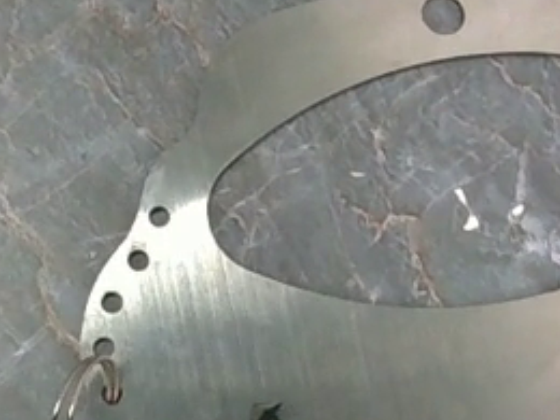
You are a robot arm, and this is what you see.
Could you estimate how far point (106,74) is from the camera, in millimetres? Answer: 189 millimetres.
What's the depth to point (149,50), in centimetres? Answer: 19 centimetres.
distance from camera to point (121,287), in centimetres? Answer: 18 centimetres.
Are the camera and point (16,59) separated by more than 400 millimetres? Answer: No.
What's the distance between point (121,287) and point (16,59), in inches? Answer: 2 inches.
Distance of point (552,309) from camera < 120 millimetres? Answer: No.
